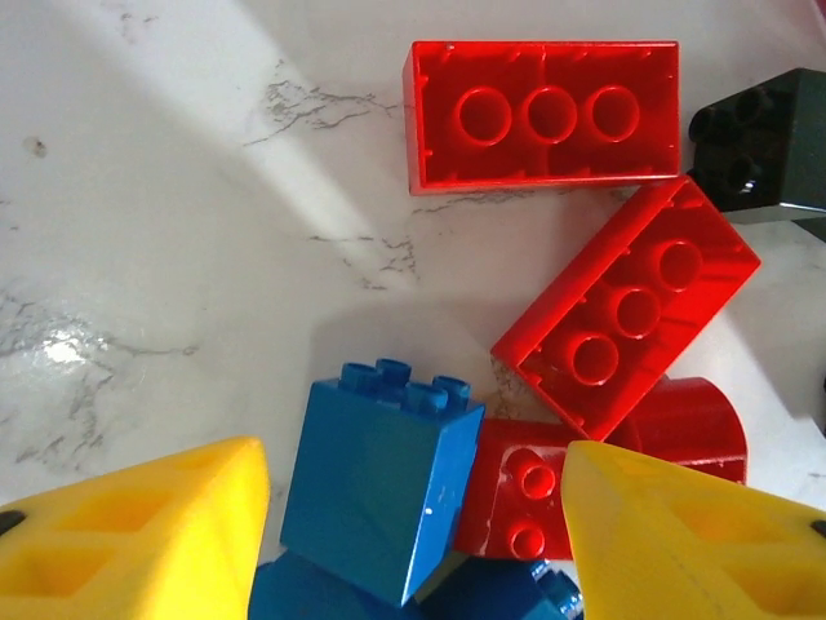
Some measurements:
lateral delta fingertips to the small blue brick located at (x=291, y=588)
Answer in inches. Use signs: + is left.
=> 1.1
The blue lego located at (x=389, y=439) — how far ahead of the fingertips along the approach axis in inches?
=> 0.3
Up or down, and how much, to bring the fingers in line with the small blue brick located at (x=291, y=588) in the wrist camera picture in inches? Use signs: + is down.
=> 1.7
Side offset from my fingertips to the blue lego located at (x=389, y=439) in inches? Count left as positive.
=> 0.2
